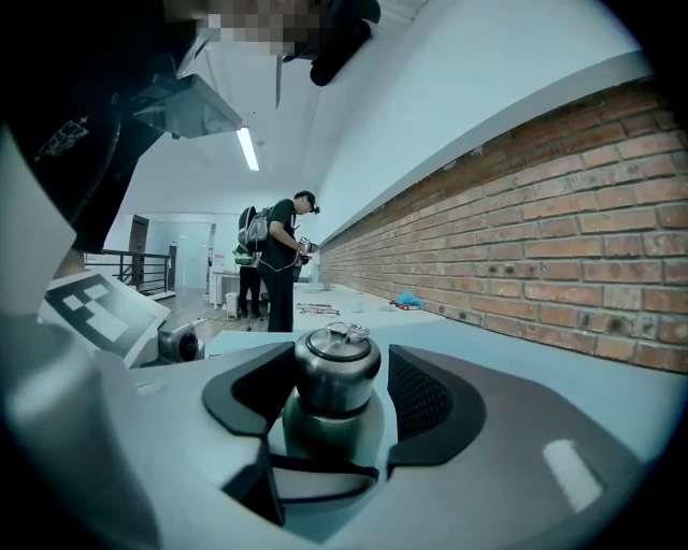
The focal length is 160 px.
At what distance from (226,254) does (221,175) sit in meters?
1.791

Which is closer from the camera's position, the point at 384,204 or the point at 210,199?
the point at 384,204

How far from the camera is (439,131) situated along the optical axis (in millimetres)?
433

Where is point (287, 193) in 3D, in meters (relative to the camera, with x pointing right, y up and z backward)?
(-1.415, 1.920, -3.711)

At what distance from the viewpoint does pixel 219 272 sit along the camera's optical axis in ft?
7.999

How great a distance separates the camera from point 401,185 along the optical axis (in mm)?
739

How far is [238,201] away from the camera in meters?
3.286

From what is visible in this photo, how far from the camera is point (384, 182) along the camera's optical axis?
2.669ft

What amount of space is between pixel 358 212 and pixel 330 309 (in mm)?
736

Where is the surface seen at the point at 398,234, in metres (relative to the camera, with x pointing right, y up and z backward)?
(0.320, 0.212, -0.920)

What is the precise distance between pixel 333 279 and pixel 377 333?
1.841 metres

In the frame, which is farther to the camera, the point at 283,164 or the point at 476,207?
the point at 283,164

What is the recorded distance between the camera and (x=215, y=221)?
3.035m

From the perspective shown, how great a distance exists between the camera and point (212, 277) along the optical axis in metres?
2.411

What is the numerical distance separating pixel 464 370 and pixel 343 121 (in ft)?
7.230

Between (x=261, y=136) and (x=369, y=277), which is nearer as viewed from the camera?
(x=369, y=277)

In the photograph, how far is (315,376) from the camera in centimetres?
7.1

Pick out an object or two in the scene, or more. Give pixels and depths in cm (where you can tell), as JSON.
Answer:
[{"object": "lid", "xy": [337, 366], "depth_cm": 7.2}, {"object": "brick wall", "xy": [536, 247]}]
